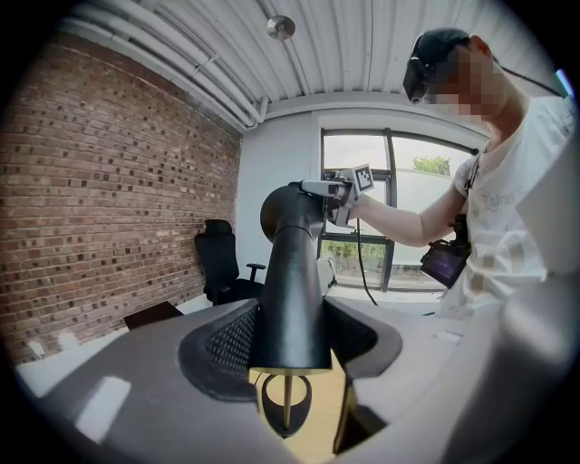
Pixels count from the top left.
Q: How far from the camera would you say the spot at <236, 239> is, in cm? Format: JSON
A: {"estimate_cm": 193}
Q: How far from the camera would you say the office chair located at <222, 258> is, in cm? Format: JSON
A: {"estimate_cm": 135}
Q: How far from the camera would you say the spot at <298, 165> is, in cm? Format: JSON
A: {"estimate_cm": 157}
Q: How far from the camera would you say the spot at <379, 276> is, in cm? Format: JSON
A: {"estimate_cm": 160}
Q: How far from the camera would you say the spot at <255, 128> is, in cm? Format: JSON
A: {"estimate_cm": 175}
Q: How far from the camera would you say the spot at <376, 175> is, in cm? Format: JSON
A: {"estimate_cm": 150}
